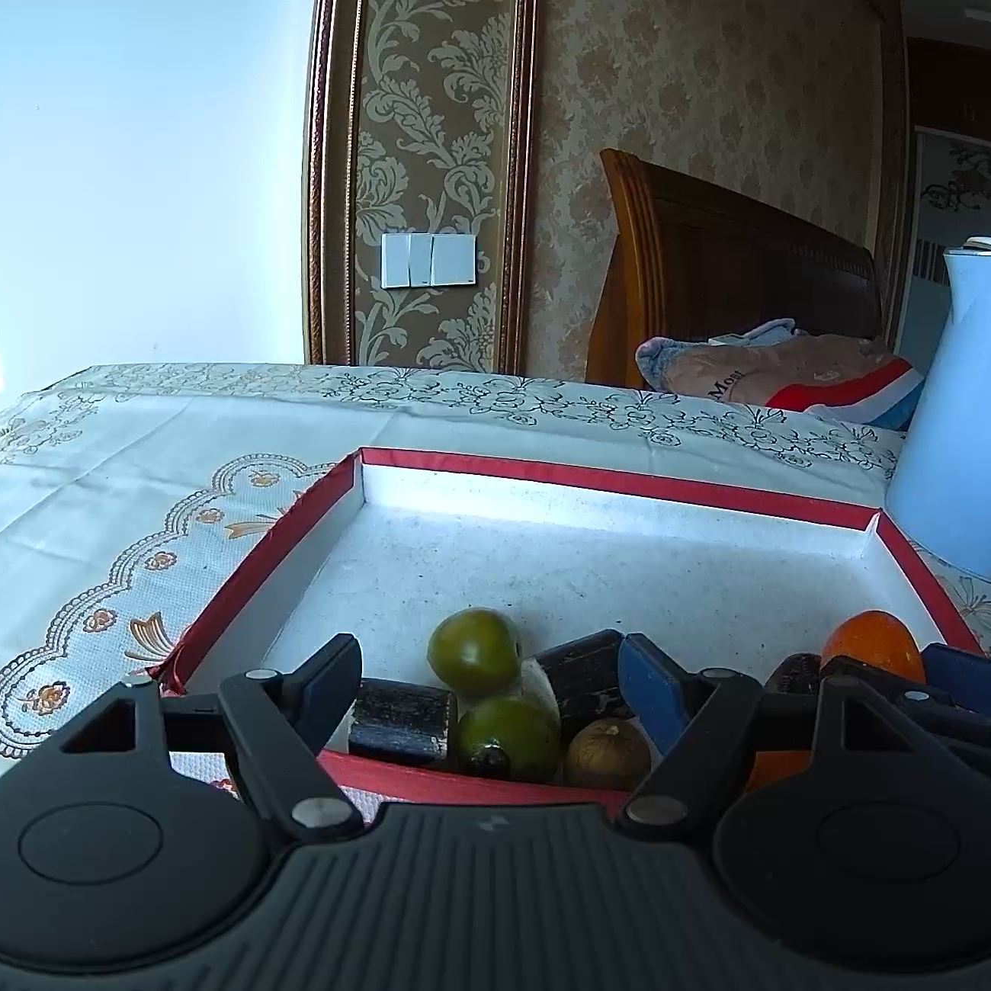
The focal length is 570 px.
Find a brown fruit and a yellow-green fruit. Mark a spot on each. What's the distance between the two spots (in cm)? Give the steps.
Brown fruit: pixel (609, 755), depth ≈ 15.8 cm
Yellow-green fruit: pixel (473, 645), depth ≈ 19.6 cm
Gap across the image ≈ 4.9 cm
Depth gap = 19.6 - 15.8 = 3.8 cm
Distance = sqrt(gap across the image^2 + depth gap^2) = sqrt(4.9^2 + 3.8^2) = 6.2 cm
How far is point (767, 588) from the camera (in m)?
0.271
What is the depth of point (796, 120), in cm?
138.4
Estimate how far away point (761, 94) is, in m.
1.241
